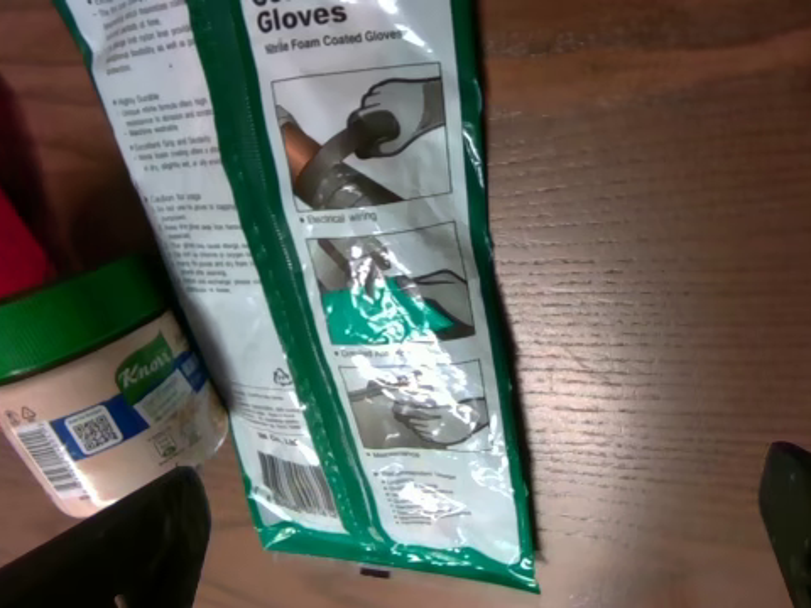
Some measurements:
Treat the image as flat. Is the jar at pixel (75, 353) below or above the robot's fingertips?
Above.
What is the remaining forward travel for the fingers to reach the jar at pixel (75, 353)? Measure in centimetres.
8.6cm.
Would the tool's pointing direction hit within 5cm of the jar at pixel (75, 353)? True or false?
False.
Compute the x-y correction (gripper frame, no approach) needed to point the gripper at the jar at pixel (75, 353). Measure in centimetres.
13.3cm to the left, then 2.0cm down.
